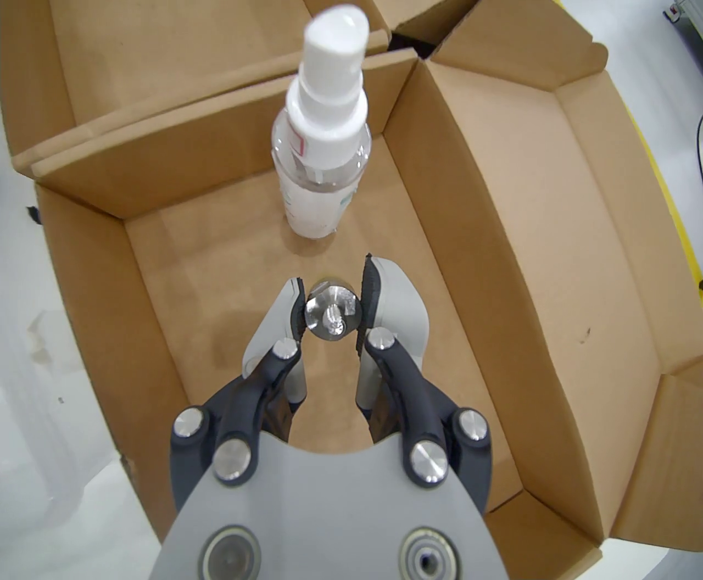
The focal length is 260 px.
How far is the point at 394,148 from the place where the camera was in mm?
201

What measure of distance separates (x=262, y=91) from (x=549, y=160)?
210 millimetres

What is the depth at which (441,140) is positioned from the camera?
0.157 meters

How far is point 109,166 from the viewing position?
0.131 metres

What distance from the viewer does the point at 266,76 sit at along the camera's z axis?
0.133 m

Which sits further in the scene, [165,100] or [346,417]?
[346,417]

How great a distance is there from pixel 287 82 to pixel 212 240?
4.41 inches

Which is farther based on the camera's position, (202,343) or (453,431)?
(202,343)

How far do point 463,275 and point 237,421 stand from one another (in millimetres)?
169

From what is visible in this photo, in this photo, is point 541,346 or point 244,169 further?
point 244,169

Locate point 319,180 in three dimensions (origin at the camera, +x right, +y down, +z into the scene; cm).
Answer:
(-0.9, -3.9, 10.3)

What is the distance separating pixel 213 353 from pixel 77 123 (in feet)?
0.660

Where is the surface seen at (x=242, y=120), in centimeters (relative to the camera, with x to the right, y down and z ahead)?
(-5.4, -8.6, 14.1)

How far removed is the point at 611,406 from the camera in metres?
0.159

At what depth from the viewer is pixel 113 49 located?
7.44 inches

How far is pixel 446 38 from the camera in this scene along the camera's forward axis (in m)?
0.135

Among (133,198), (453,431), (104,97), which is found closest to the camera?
(453,431)

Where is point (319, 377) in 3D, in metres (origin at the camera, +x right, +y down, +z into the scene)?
(-0.016, 0.071, 0.187)

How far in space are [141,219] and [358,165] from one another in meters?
0.167

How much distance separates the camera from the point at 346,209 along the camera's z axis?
20.0cm

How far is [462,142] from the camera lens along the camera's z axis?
0.145 metres

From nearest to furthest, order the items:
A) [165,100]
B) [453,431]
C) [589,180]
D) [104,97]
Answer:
[453,431] → [165,100] → [104,97] → [589,180]

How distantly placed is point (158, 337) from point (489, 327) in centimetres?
22.4
